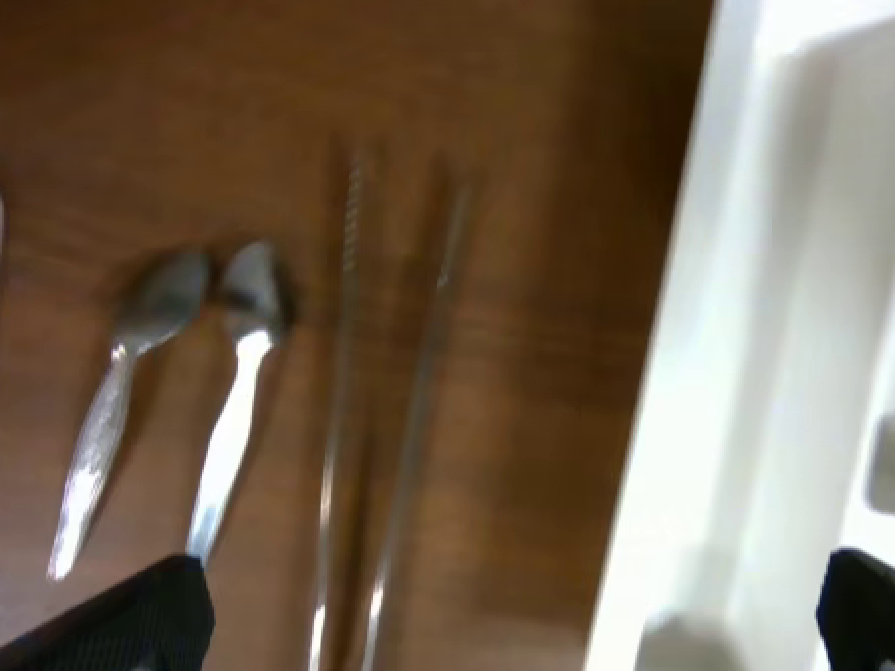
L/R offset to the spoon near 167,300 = Left: 12.8 cm
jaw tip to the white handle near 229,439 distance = 18.7 cm
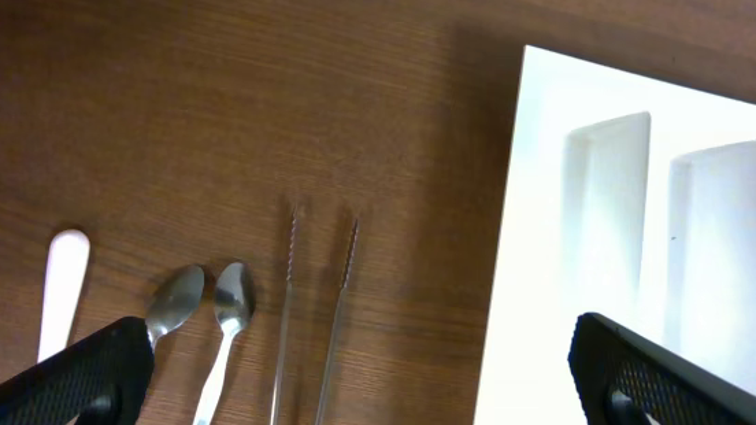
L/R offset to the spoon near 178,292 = Left: 11.3 cm
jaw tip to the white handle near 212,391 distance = 21.5 cm
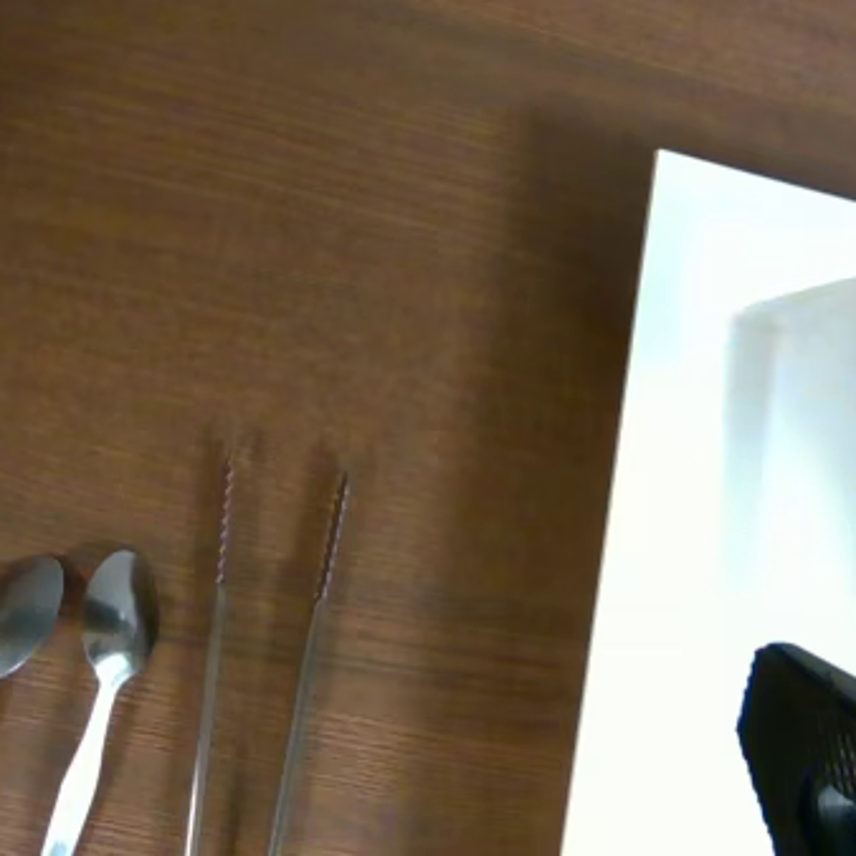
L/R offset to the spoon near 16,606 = Left: 11.3 cm
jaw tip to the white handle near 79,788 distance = 21.5 cm
